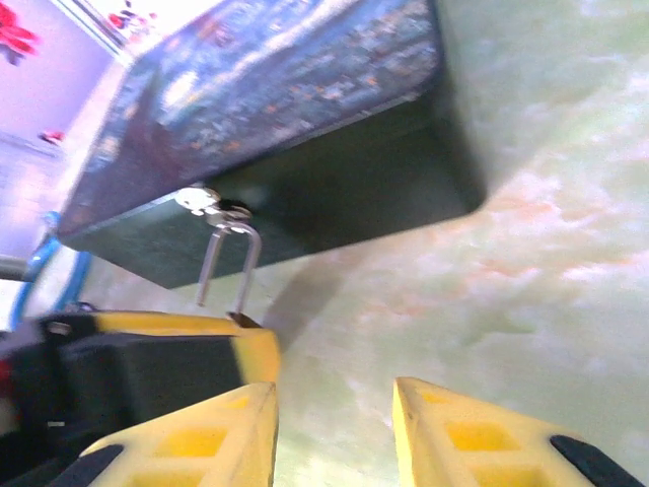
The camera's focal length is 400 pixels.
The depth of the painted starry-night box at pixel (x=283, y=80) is 18.4 centimeters.
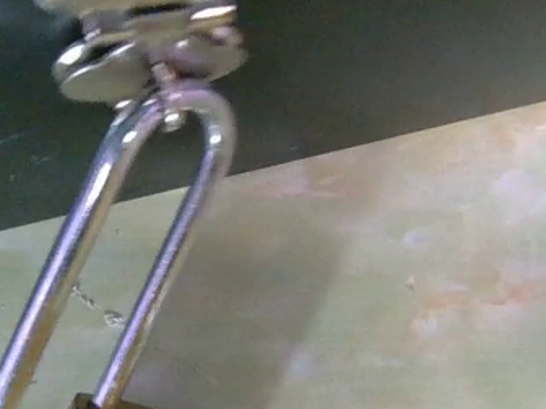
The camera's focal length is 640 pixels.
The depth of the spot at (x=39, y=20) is 7.1 centimeters.
